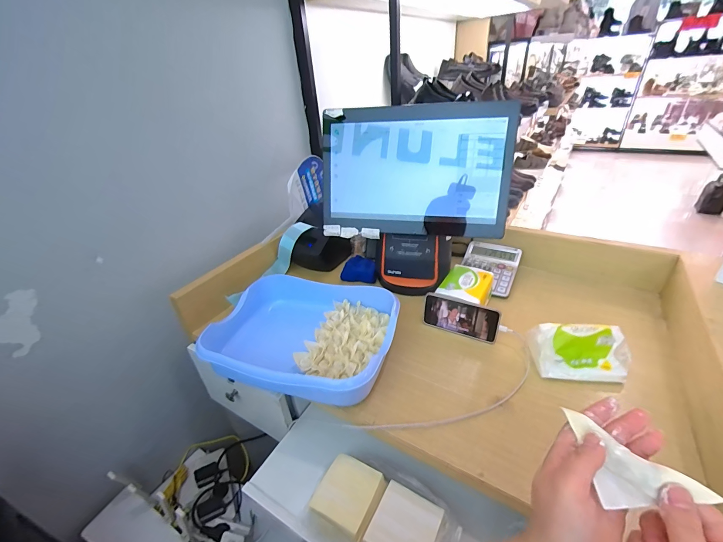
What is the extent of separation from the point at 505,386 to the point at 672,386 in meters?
0.264

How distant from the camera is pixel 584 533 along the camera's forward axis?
0.792 ft

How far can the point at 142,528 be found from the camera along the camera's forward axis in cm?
73.7

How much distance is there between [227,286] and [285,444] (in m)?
0.374

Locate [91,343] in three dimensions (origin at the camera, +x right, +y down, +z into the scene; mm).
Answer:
(-603, 161, 722)

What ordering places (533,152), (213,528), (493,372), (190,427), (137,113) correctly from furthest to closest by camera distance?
1. (533,152)
2. (190,427)
3. (213,528)
4. (493,372)
5. (137,113)

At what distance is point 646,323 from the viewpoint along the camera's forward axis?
65.1 cm

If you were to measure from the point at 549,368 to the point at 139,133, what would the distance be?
74.7 cm

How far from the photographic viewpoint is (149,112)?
1.555ft

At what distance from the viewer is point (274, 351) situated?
77.4 cm

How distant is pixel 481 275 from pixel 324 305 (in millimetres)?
398

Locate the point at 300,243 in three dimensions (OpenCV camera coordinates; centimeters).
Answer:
(-16.2, -7.3, 86.4)

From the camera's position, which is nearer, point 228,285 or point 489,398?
point 489,398

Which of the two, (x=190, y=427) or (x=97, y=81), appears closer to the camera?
(x=97, y=81)

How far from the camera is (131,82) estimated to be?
1.323ft

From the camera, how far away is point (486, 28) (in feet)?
5.152

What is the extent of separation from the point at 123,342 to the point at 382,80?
112.5 cm

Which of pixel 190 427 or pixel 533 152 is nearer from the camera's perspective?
pixel 190 427

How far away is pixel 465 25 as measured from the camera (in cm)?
158.5

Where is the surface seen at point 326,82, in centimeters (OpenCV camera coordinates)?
(-10.4, -56.8, 97.3)

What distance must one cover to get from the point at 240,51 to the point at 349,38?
0.429 meters

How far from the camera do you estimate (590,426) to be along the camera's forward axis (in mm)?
287

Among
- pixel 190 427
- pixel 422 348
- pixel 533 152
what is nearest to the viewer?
pixel 422 348
